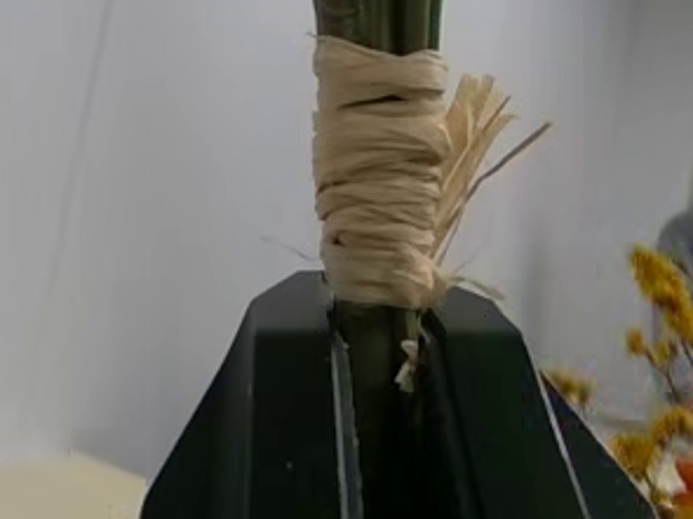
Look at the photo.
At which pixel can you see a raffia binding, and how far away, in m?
(384, 170), 0.08 m
